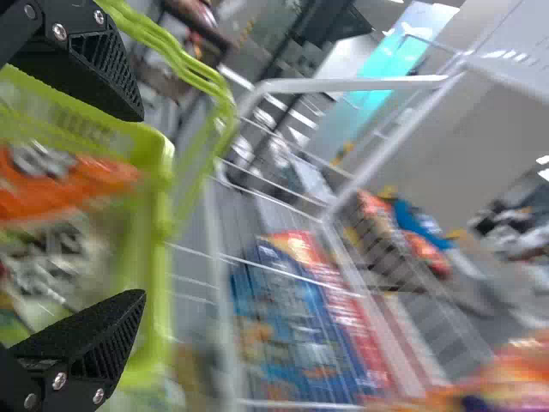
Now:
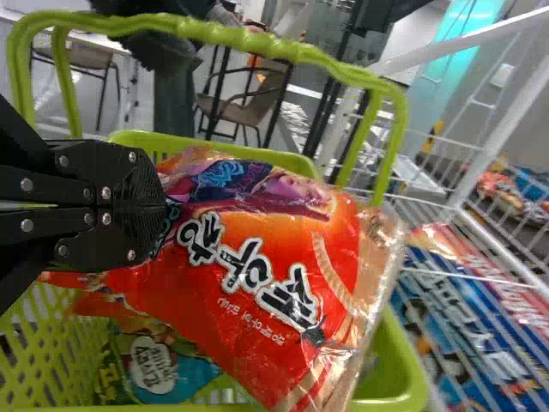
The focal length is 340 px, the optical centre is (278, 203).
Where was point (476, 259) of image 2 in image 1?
[326, 267]
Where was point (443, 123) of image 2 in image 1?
[352, 146]
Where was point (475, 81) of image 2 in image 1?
[385, 116]
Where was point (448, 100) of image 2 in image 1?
[360, 127]
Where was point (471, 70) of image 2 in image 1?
[383, 106]
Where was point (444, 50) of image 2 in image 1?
[334, 86]
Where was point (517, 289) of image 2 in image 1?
[346, 297]
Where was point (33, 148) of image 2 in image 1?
out of view
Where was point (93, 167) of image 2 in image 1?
out of view
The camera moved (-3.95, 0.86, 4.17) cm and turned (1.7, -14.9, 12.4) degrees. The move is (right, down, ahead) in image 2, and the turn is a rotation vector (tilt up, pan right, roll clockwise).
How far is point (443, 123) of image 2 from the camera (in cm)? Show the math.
Match in image 1: (352, 146)
Lens distortion: small
Corrected for the turn = (352, 146) rotated by (-1.7, 14.9, -12.4) degrees = (436, 126)
Parallax in x = 436 - 443 = -7 px, too small to triangulate
Estimated depth ≈ 221.8 cm
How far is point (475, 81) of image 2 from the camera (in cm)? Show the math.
Match in image 1: (385, 116)
Lens distortion: small
Corrected for the turn = (385, 116) rotated by (-1.7, 14.9, -12.4) degrees = (467, 84)
Parallax in x = 467 - 475 = -8 px, too small to triangulate
Estimated depth ≈ 196.3 cm
